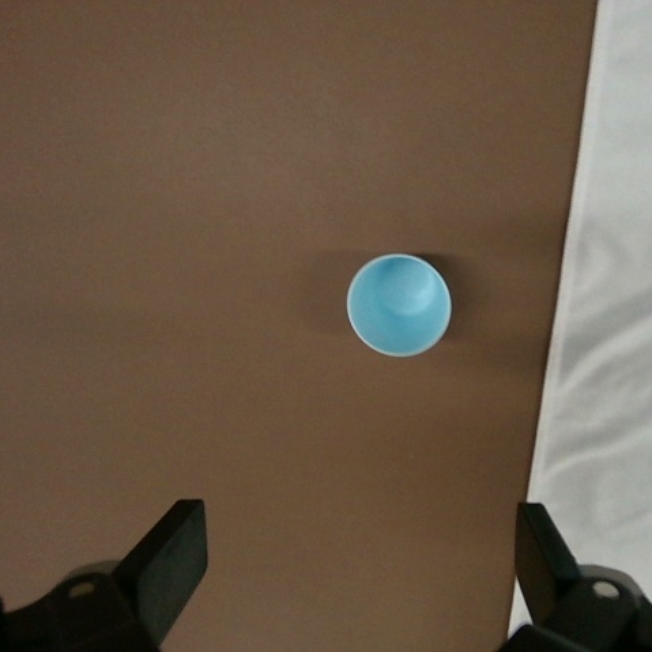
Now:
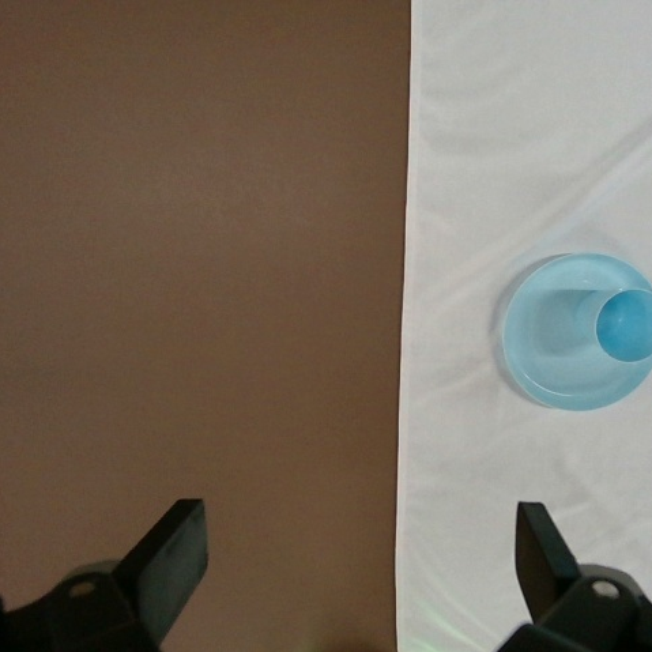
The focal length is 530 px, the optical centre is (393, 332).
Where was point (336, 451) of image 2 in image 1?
[448, 516]
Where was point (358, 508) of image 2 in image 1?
[468, 582]
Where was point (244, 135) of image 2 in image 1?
[359, 116]
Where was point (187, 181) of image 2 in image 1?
[281, 176]
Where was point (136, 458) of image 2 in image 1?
[206, 506]
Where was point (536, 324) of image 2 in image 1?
out of view
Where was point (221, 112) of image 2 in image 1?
[330, 84]
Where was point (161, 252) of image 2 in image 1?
[244, 265]
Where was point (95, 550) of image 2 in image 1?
hidden
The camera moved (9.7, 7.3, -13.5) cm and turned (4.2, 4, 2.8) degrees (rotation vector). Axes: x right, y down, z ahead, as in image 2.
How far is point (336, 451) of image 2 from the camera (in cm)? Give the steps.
Same point in image 1: (448, 516)
Lens distortion: small
Without the rotation = (448, 516) rotated by (-4.2, -4, -2.8) degrees = (422, 557)
Disparity in y = 557 − 451 = 106 px
Pixels from centre = 557 − 332 = 225 px
Depth = (focal length × move down − pixels from centre × move ahead) ÷ disparity = (530 × 7.3 − 225 × (-13.5)) ÷ 106 = (3869 − (-3037.5)) ÷ 106 = 6906.5 ÷ 106 = 65.2 cm
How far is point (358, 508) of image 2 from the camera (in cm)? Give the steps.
Same point in image 1: (468, 582)
Lens distortion: small
Without the rotation = (468, 582) rotated by (-4.2, -4, -2.8) degrees = (446, 626)
Disparity in y = 626 − 508 = 118 px
Pixels from centre = 626 − 332 = 294 px
Depth = (focal length × move down − pixels from centre × move ahead) ÷ disparity = (530 × 7.3 − 294 × (-13.5)) ÷ 118 = (3869 − (-3969)) ÷ 118 = 7838 ÷ 118 = 66.4 cm
